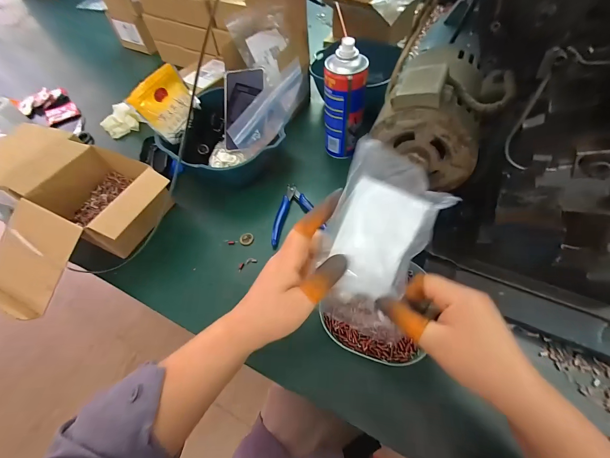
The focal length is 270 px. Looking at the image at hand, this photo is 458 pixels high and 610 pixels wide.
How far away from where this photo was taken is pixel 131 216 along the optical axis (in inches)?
13.75

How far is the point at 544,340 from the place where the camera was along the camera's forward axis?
12.53 inches

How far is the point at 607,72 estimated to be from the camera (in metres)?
0.18

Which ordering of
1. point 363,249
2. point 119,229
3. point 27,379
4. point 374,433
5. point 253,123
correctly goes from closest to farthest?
1. point 363,249
2. point 374,433
3. point 119,229
4. point 253,123
5. point 27,379

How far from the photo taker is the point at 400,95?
29.5 centimetres

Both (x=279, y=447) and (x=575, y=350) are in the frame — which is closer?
(x=575, y=350)

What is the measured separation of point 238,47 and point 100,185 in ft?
1.19

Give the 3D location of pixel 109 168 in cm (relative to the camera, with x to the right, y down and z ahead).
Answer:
(-33.8, -10.5, 47.0)

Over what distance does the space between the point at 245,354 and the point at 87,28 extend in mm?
1581

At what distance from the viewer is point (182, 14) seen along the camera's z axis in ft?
2.01

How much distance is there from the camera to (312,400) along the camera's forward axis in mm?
301

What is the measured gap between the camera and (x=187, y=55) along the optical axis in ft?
2.29

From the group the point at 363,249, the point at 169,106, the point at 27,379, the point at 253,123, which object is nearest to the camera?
the point at 363,249

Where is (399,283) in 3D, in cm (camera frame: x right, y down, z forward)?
(9.4, 5.4, 26.9)

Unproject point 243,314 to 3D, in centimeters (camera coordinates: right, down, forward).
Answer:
(-5.7, 8.0, 25.3)

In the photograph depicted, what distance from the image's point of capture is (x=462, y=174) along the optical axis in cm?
33.0

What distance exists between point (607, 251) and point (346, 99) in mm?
365

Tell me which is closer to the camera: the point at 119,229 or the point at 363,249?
the point at 363,249

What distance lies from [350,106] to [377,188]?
0.780ft

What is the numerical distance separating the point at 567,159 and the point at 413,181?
0.498ft

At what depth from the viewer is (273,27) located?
1.678 ft

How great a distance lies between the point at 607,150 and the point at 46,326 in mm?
1634

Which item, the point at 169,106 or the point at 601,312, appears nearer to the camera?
the point at 601,312
